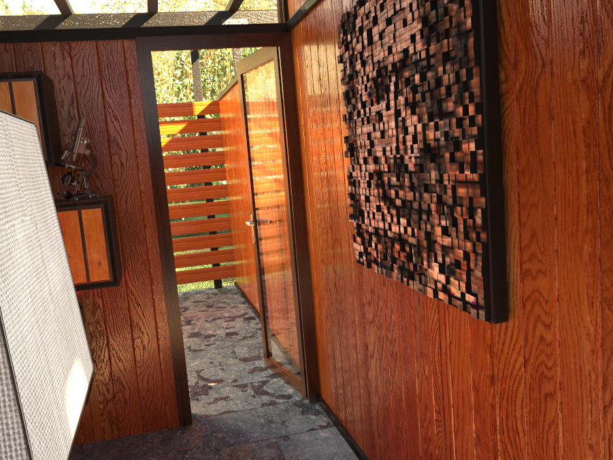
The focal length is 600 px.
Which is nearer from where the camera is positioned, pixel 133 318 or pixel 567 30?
pixel 567 30

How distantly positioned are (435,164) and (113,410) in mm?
2232

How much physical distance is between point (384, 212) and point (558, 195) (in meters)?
0.78

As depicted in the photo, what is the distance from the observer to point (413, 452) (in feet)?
6.60

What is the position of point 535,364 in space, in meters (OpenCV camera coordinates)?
(0.49, 0.29, 1.28)

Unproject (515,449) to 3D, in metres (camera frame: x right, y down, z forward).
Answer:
(0.48, 0.51, 1.40)

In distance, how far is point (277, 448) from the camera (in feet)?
9.02

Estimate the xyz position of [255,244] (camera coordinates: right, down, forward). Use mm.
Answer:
(-318, 91, 3755)

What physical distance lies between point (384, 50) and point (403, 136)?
0.84 feet

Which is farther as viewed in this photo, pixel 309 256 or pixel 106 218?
pixel 309 256

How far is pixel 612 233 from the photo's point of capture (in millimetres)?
1025

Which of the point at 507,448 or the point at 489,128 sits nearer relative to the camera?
the point at 489,128

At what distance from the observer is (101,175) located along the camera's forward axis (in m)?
2.86

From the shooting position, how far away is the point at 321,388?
319 cm

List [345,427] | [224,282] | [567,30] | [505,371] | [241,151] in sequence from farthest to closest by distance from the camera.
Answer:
[224,282], [241,151], [345,427], [505,371], [567,30]

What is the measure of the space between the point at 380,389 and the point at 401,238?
76 centimetres

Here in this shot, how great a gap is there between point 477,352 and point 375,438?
40.7 inches

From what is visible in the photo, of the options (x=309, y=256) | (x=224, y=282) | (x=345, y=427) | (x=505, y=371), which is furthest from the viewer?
(x=224, y=282)

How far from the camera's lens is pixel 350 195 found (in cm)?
214

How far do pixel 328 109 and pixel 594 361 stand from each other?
1673 mm

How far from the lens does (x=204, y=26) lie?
9.58 ft

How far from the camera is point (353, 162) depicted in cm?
209

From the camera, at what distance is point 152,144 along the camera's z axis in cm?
290
